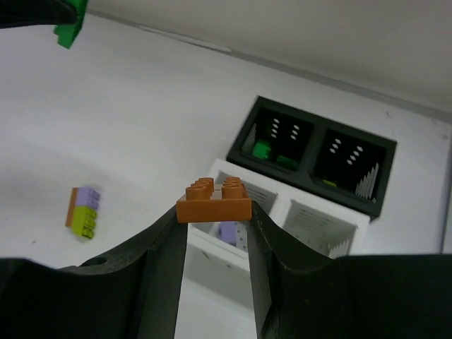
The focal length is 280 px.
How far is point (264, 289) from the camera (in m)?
0.080
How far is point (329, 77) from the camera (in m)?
0.572
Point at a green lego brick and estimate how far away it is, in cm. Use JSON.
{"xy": [66, 32], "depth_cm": 22.3}
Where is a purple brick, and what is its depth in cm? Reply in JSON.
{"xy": [88, 197], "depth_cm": 44.0}
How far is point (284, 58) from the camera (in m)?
0.586
